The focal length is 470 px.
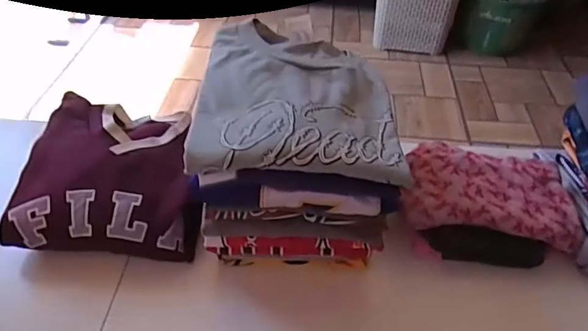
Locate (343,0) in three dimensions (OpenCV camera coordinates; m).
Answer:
(0.287, -0.964, 2.733)

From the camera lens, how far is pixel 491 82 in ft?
7.290

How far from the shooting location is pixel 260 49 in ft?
1.983

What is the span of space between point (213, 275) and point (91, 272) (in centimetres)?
16.2

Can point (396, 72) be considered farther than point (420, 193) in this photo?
Yes

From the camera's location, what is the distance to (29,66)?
6.809 ft

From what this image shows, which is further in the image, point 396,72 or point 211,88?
point 396,72

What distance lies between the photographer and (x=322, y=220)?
21.68 inches

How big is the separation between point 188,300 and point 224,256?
0.081 metres

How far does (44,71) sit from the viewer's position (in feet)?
6.726

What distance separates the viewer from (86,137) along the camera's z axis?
66.9 centimetres

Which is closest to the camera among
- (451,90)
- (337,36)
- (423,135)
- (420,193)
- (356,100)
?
(356,100)

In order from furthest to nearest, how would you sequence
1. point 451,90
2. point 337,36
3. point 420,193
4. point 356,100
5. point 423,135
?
1. point 337,36
2. point 451,90
3. point 423,135
4. point 420,193
5. point 356,100

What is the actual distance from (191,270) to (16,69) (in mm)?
1819

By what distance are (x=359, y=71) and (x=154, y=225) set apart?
336 mm

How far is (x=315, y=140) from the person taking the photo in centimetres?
48.5

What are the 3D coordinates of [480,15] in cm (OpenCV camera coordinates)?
(89.3, -71.7, 224.1)

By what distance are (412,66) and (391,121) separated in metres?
1.895

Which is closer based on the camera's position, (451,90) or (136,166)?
(136,166)

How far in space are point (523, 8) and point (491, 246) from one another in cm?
192.3

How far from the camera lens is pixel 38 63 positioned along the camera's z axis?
2.118m

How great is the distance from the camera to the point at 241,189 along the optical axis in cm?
51.0

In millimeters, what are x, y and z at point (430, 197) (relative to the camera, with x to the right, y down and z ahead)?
(182, 43, 626)
